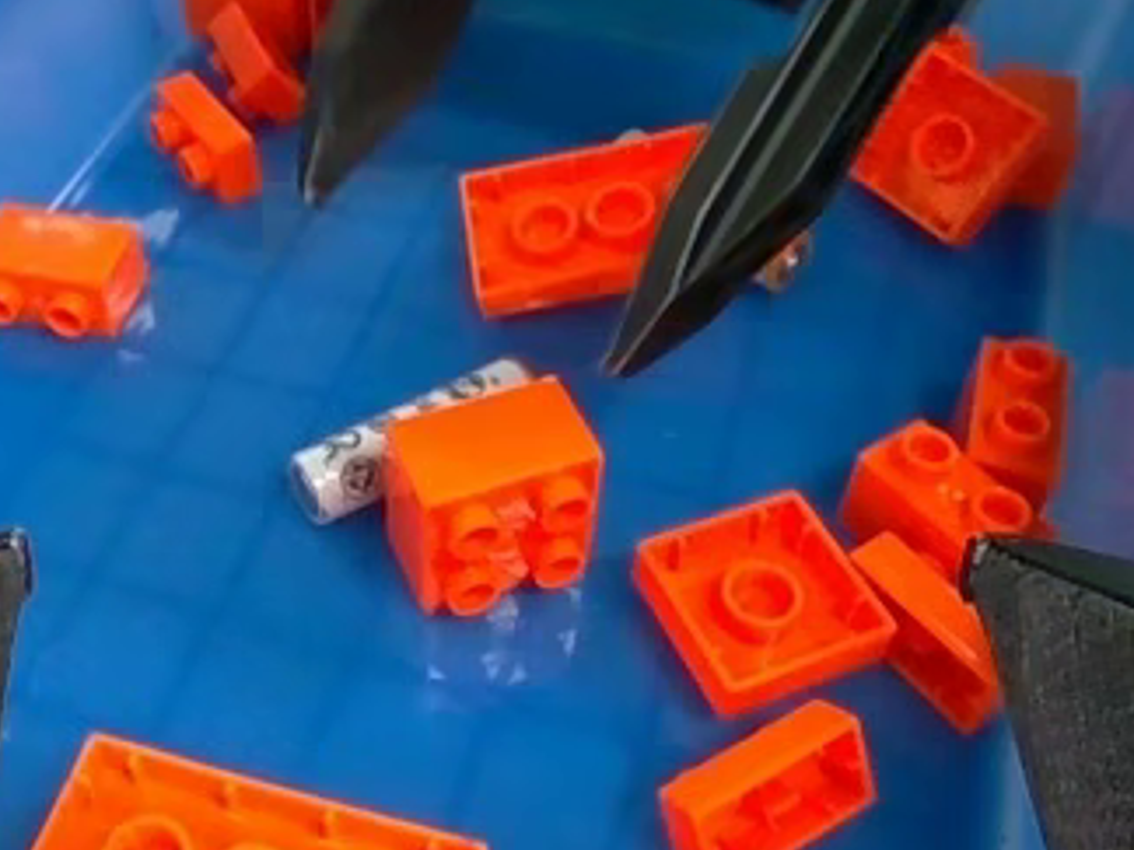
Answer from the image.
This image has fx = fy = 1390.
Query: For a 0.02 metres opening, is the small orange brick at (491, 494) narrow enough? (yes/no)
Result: No.
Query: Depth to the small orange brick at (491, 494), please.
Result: 0.205 metres.
